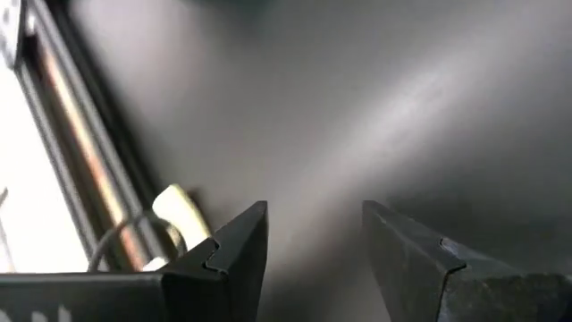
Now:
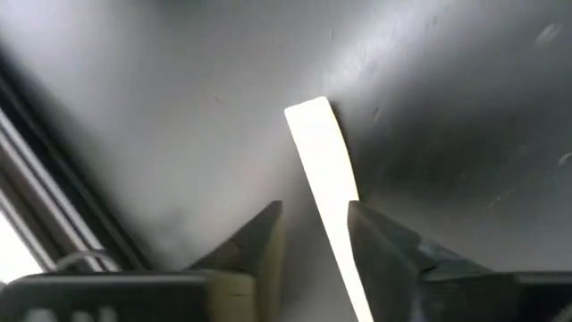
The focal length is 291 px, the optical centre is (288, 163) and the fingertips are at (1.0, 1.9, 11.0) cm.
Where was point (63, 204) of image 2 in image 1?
[122, 183]
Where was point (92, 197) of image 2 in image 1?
[146, 181]
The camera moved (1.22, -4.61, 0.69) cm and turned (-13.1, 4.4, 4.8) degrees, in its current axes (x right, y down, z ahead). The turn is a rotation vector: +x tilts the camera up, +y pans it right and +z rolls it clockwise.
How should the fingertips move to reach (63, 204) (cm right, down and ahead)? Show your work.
Same point in image 1: (122, 183)
Lens distortion: small
With the camera's turn undone = (122, 183) rotated by (13.1, -4.4, -4.8) degrees = (90, 131)
Shift in y = 131 - 204 = -73 px
Pixels from centre = 131 - 163 = -32 px
Depth = (focal length × move down - pixels from centre × move ahead) / shift = (291 × (-4.61) - (-32) × 0.69) / (-73) = (-1341.51 - (-22.08)) / (-73) = -1319.43 / (-73) = 18.1 cm
Right of the camera ≈ -14.3 cm
Down from the camera ≈ 2.6 cm
From the fingertips = (right, down, depth) - fingertips = (-14.3, 2.6, 18.1) - (1.0, 1.9, 11.0) = (-15.3, 0.7, 7.1) cm
Is that point where the fingertips would close? no
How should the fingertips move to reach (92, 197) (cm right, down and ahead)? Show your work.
Same point in image 1: (146, 181)
Lens distortion: small
With the camera's turn undone = (146, 181) rotated by (13.1, -4.4, -4.8) degrees = (115, 127)
Shift in y = 127 - 197 = -70 px
Pixels from centre = 127 - 163 = -36 px
Depth = (focal length × move down - pixels from centre × move ahead) / shift = (291 × (-4.61) - (-36) × 0.69) / (-70) = (-1341.51 - (-24.84)) / (-70) = -1316.67 / (-70) = 18.8 cm
Right of the camera ≈ -12.8 cm
Down from the camera ≈ 2.2 cm
From the fingertips = (right, down, depth) - fingertips = (-12.8, 2.2, 18.8) - (1.0, 1.9, 11.0) = (-13.8, 0.3, 7.8) cm
Is that point where the fingertips would close? no
